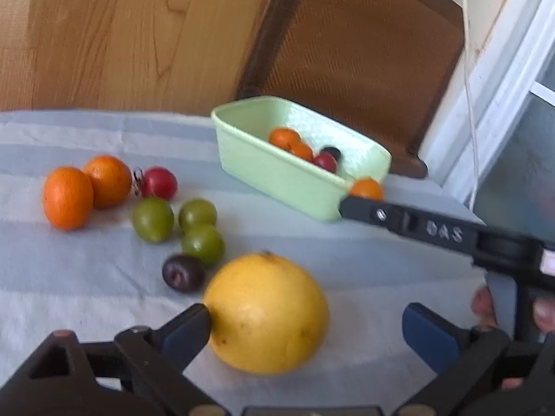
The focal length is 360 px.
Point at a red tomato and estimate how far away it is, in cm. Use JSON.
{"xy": [159, 183], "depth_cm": 24.4}
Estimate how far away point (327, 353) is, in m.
0.20
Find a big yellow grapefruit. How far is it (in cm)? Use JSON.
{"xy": [266, 314], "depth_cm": 13.4}
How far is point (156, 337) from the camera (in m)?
0.10
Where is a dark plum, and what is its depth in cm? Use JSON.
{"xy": [183, 274], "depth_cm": 18.6}
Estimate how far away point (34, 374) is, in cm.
6.2
